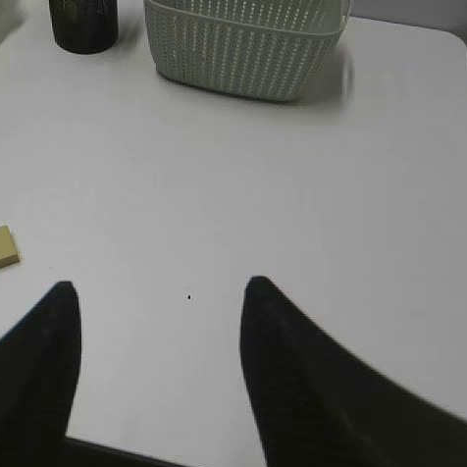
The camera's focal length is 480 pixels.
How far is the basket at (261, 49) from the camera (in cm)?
47.5
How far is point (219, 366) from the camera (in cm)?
33.5
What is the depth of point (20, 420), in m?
0.07
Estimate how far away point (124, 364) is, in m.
0.33
